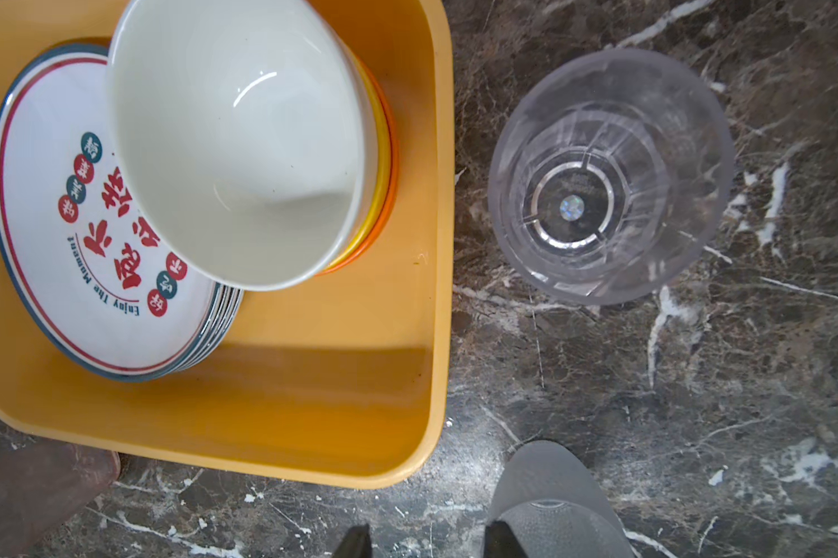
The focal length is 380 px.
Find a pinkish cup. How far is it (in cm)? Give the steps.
Pixel: (29, 496)
Endpoints: (23, 447), (54, 528)
Span in pixels = √((54 − 23)² + (528 − 447)²) = 87 px
True span ≈ 6.5 cm
Depth = focal length × true span / span in pixels = 380 × 6.5 / 87 = 28.4 cm
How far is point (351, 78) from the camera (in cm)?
13.7
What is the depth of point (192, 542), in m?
0.355
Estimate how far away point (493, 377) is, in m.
0.256
